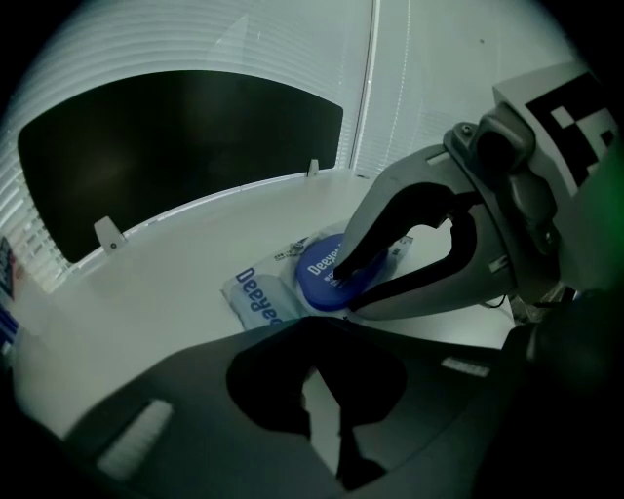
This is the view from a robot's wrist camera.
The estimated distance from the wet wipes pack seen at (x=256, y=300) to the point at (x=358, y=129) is 80 centimeters.
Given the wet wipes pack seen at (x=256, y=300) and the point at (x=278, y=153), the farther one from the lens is the point at (x=278, y=153).
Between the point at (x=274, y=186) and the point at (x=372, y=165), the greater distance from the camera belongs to the point at (x=372, y=165).
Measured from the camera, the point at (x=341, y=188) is 39 centimeters away.
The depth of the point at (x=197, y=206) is 24 centimeters.
